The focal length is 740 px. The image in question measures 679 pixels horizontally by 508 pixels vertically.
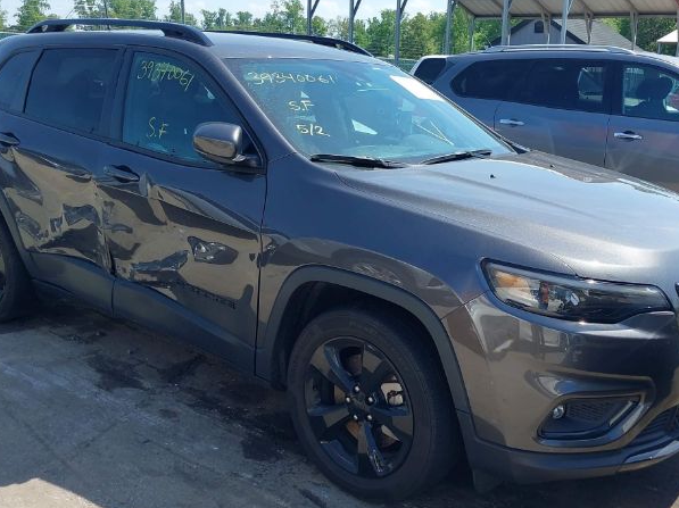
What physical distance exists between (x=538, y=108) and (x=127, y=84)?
15.4ft

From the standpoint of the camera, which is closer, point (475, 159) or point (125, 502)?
point (125, 502)

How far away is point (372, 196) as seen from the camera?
281cm

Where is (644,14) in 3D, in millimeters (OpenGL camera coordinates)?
(10049, 7913, -23918)

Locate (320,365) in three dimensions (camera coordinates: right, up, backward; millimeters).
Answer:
(-75, -441, -2959)

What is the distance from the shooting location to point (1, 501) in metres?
2.97

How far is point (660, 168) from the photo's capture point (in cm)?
671

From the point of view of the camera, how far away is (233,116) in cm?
330

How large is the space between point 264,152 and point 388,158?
57 centimetres

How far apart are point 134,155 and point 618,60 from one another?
513cm

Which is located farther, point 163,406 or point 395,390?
point 163,406

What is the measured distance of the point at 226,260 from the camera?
10.5 ft

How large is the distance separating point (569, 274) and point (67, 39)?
326cm

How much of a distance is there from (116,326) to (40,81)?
1.56 m

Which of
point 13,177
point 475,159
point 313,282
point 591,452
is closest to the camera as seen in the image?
point 591,452

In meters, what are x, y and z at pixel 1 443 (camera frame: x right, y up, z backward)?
(-1.50, -0.84, -3.39)

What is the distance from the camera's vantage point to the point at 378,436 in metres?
2.89

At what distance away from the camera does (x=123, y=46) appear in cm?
389

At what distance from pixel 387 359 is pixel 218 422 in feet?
4.05

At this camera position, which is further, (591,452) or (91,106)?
(91,106)

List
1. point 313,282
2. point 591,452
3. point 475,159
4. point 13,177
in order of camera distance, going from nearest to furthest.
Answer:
1. point 591,452
2. point 313,282
3. point 475,159
4. point 13,177

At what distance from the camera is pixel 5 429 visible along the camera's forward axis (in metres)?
3.51

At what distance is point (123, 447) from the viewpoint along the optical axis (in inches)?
132
